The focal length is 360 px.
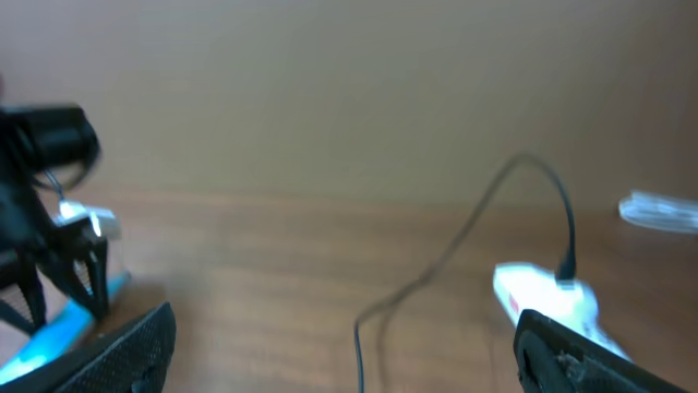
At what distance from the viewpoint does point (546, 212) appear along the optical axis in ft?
1.883

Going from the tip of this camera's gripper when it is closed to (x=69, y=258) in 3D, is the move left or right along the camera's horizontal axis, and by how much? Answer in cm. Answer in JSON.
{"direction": "left", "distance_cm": 25.7}

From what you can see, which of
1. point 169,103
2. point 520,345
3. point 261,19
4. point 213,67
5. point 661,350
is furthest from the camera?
point 169,103

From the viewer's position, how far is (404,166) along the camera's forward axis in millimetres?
608

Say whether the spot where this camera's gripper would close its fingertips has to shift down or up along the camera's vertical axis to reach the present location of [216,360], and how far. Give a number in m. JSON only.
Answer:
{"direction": "down", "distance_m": 0.117}

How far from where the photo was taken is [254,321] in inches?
14.48

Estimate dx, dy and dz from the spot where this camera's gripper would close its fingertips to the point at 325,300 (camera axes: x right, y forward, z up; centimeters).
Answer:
(-2.2, 30.0, -8.3)

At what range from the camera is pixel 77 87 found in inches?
26.72

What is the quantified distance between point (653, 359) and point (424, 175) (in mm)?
374

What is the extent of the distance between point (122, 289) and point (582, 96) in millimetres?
671

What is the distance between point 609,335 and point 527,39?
38.7 centimetres

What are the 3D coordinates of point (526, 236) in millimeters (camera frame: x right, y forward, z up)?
(260, 507, -59)

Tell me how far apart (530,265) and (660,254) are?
176 mm

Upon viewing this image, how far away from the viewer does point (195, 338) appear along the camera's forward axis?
0.349 meters

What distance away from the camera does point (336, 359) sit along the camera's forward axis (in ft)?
1.048

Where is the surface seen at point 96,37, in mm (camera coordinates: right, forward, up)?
(-447, 628, 282)

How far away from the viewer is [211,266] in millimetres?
466

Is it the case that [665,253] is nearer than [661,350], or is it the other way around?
[661,350]

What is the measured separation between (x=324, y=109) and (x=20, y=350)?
47.7 cm

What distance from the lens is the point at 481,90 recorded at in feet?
1.749

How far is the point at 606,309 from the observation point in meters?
0.363

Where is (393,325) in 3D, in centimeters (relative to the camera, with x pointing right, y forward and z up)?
(4.8, 35.6, -13.1)

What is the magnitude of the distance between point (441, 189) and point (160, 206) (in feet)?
1.676

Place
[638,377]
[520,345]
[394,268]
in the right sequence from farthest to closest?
[394,268] → [520,345] → [638,377]

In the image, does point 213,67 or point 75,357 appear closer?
point 75,357

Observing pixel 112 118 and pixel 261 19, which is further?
pixel 112 118

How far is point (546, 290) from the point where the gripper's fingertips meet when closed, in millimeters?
291
